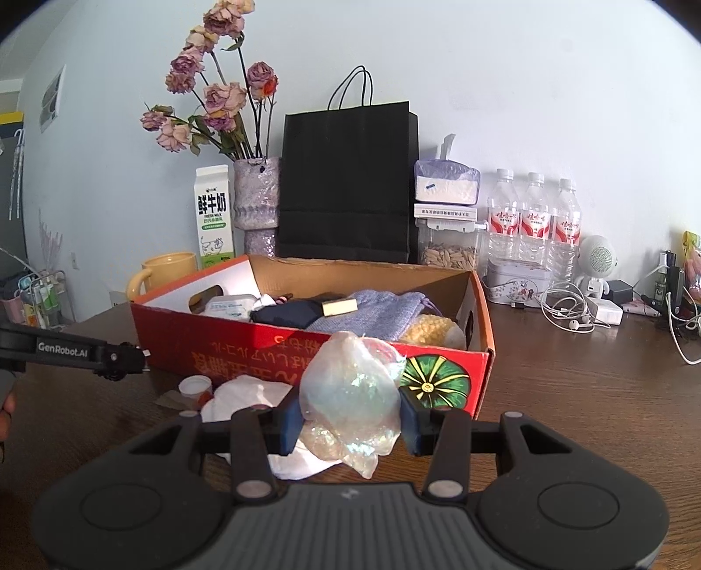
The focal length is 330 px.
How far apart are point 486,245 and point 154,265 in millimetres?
546

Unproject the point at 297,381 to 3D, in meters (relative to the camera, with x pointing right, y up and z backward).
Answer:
(-0.039, -0.048, -0.235)

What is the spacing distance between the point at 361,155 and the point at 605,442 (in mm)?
532

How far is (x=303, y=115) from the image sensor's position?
52.8 centimetres

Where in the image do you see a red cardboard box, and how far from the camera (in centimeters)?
(244, 345), 23.7 centimeters

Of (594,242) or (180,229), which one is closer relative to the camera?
(594,242)

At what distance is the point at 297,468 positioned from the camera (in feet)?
0.57

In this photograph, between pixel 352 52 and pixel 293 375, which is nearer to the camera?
pixel 293 375

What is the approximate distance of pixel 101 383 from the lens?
0.26 meters

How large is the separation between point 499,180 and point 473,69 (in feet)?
0.79

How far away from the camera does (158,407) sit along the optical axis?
0.24 meters

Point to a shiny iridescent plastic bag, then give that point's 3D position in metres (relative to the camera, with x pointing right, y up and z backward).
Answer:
[351, 395], at (0.000, -0.031, -0.123)

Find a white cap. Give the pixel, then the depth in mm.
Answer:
(194, 386), 254 mm

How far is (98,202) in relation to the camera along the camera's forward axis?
0.97 metres

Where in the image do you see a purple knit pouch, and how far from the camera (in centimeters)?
[372,311], 28.9 centimeters

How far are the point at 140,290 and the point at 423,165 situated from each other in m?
0.47

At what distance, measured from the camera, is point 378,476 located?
0.18 metres

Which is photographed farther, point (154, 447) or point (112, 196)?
point (112, 196)

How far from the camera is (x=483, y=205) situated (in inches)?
21.83

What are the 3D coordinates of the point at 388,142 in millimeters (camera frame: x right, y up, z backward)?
(61, 288, -485)

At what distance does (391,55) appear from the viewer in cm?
50.6
